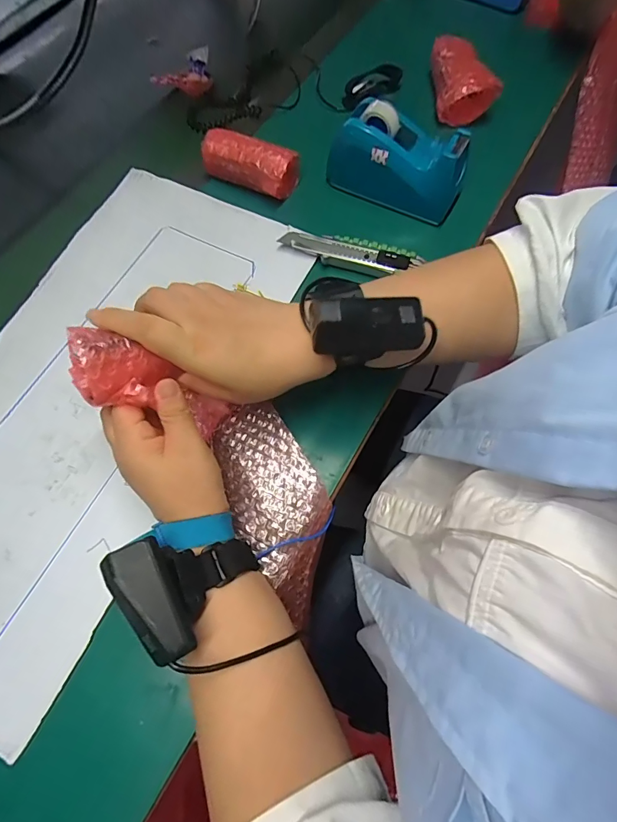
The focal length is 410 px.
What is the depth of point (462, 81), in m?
0.47
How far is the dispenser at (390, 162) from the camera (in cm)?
42.9
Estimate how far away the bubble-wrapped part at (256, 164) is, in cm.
45.1
